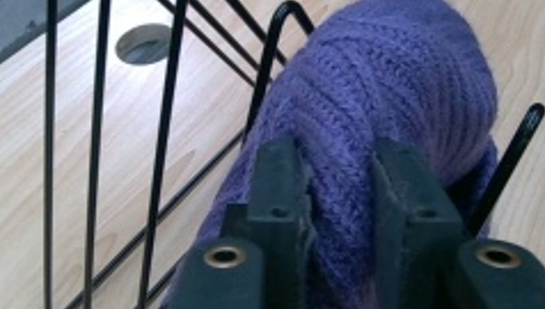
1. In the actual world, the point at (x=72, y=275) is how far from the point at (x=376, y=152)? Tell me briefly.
I get 231 mm.
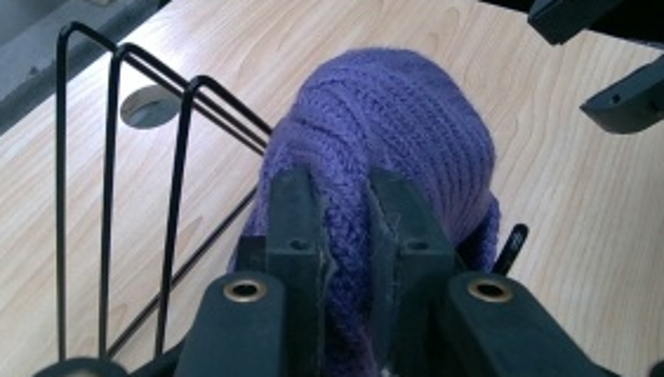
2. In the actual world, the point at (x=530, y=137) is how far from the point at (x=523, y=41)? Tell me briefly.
I get 109 mm.
